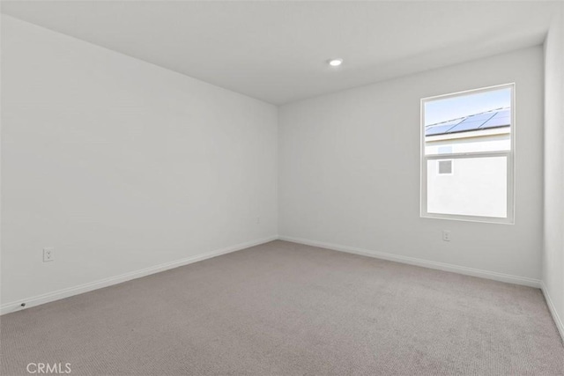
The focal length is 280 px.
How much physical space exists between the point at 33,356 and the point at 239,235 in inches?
113

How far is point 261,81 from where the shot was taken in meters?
3.89

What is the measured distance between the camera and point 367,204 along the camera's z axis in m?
4.08

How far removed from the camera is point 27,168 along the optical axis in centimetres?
243

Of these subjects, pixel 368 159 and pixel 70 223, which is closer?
pixel 70 223

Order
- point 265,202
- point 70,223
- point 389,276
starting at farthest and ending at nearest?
point 265,202 > point 389,276 > point 70,223

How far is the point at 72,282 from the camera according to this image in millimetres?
2699

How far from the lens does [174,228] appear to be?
3572 mm

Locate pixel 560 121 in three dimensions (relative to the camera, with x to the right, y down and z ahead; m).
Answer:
(2.01, -0.48, 2.02)

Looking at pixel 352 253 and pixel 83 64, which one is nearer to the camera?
pixel 83 64

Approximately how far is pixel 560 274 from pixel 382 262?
1883 mm

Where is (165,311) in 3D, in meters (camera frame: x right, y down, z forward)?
(-0.98, 1.04, 2.37)

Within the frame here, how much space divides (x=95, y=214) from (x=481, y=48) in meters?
4.32

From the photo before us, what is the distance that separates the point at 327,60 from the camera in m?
3.21

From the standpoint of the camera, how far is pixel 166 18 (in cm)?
239

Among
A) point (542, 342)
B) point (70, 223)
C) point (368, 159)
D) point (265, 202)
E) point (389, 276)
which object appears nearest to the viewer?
point (542, 342)

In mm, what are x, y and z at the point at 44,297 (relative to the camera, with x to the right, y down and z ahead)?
(-2132, 981, 2521)

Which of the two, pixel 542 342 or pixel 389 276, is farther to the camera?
pixel 389 276

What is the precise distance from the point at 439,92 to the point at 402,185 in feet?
4.02

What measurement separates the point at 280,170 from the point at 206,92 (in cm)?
190

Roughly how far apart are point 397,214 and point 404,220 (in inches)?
4.7

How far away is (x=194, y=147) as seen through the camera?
3.79 meters

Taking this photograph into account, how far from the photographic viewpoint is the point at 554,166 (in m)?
2.25
